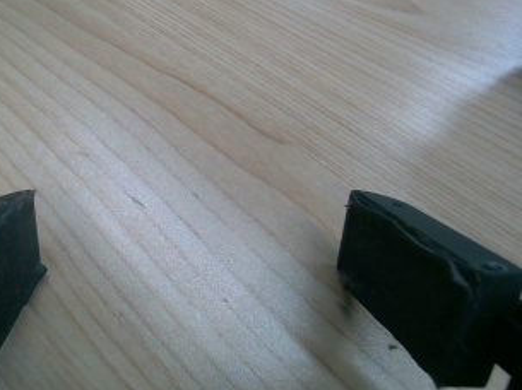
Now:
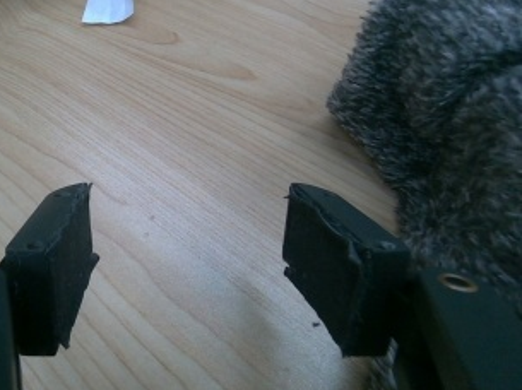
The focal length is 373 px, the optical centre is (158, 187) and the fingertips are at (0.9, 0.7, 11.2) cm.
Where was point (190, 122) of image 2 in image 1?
[351, 54]
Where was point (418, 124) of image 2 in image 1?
out of view
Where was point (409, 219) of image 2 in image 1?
out of view
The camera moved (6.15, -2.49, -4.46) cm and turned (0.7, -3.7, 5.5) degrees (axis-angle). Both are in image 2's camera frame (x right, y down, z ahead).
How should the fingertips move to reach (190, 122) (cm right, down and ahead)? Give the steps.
Match in image 1: (351, 54)
Lens distortion: small
Corrected for the turn = (351, 54) rotated by (-0.7, 3.7, -5.5) degrees = (368, 35)
Shift in x = 368 - 190 = 178 px
Pixels from centre = 368 - 158 = 210 px
Depth = (focal length * move right - pixels from centre * move ahead) / shift = (373 * 6.15 - 210 * (-4.46)) / 178 = (2293.95 - (-936.6)) / 178 = 3230.55 / 178 = 18.1 cm
Right of the camera = (x - centre x) * depth / focal length = (190 - 158) * 18.1 / 373 = 1.6 cm
Down from the camera = (y - centre y) * depth / focal length = (122 - 187) * 18.1 / 373 = -3.2 cm
Offset = (right, down, depth) - fingertips = (1.6, -3.2, 18.1) - (0.9, 0.7, 11.2) = (0.7, -3.9, 6.9) cm
Would the fingertips close on that exact spot? no
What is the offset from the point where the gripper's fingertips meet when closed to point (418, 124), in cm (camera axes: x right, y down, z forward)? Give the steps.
Match in image 1: out of view, so can't triangulate
Depth ~ 12.8 cm
Right of the camera = (x - centre x) * depth / focal length = (418 - 158) * 12.8 / 373 = 8.9 cm
Down from the camera = (y - centre y) * depth / focal length = (124 - 187) * 12.8 / 373 = -2.2 cm
Offset = (right, down, depth) - fingertips = (8.9, -2.2, 12.8) - (0.9, 0.7, 11.2) = (8.0, -2.9, 1.6) cm
Would the fingertips close on that exact spot? no
